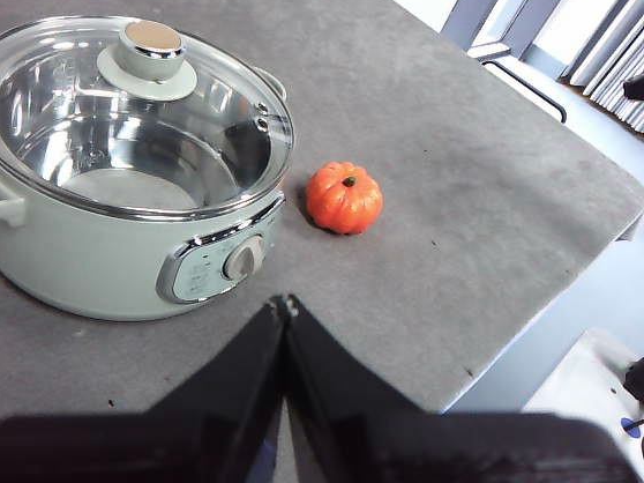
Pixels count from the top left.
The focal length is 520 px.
The pumpkin has a width of 8.3 cm.
